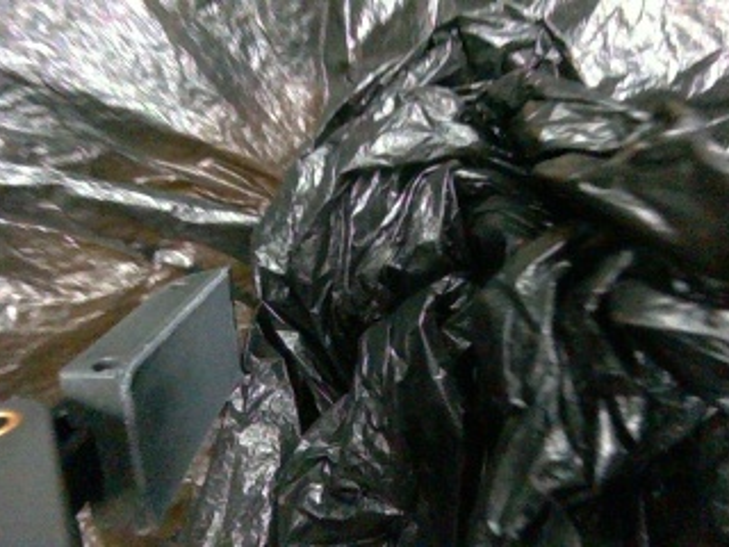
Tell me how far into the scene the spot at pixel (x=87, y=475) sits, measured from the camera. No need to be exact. approx. 6cm
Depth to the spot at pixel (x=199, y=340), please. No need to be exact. approx. 8cm
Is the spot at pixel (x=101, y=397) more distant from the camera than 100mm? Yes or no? no
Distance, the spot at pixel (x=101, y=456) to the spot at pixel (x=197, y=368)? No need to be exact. approx. 2cm
